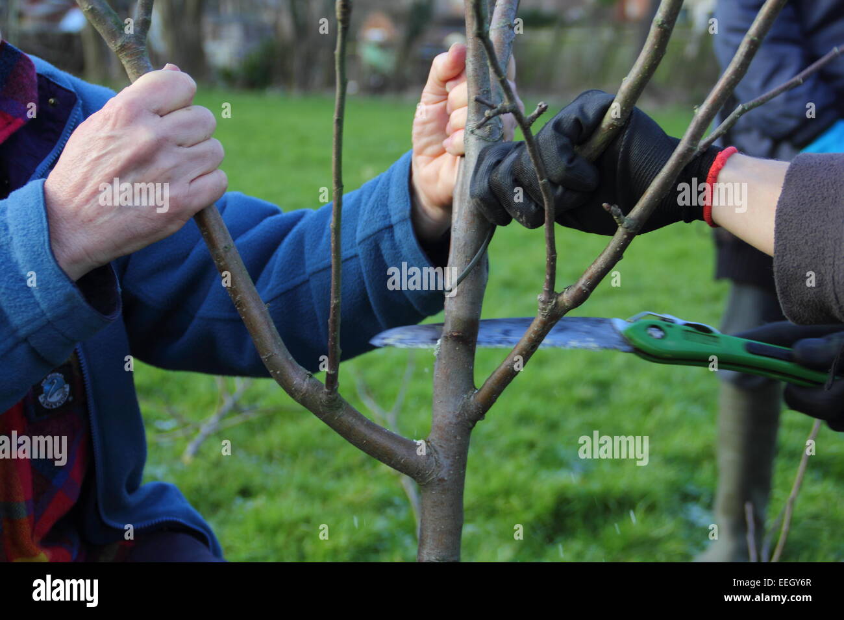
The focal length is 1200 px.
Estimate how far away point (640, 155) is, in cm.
93.9
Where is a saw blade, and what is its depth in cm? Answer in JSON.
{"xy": [514, 334], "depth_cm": 99.7}
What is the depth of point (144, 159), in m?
0.94
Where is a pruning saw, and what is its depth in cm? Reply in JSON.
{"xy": [630, 339], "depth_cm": 96.1}
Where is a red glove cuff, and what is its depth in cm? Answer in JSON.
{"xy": [713, 180], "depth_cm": 94.3}
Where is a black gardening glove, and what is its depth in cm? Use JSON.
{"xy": [584, 174], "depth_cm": 92.8}
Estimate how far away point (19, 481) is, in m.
1.04
